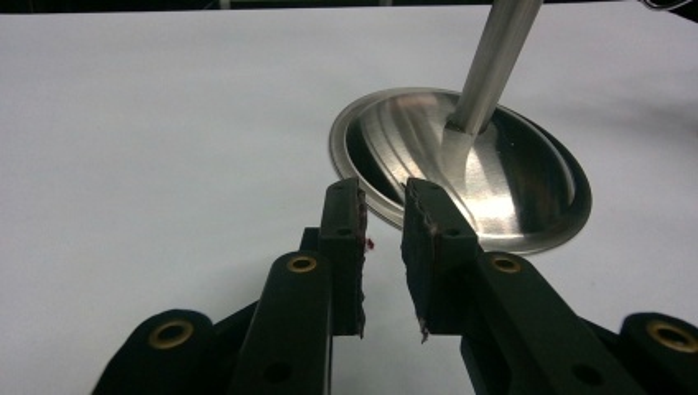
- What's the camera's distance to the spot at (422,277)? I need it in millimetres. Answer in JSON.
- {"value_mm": 81}
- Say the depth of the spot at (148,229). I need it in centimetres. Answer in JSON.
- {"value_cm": 14.2}
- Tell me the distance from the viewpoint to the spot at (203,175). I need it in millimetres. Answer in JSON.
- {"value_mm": 168}
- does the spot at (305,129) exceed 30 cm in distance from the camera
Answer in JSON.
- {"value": false}
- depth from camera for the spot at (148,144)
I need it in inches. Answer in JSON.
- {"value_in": 7.1}
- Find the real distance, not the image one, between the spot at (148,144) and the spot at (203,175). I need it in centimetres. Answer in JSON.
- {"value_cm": 3.8}
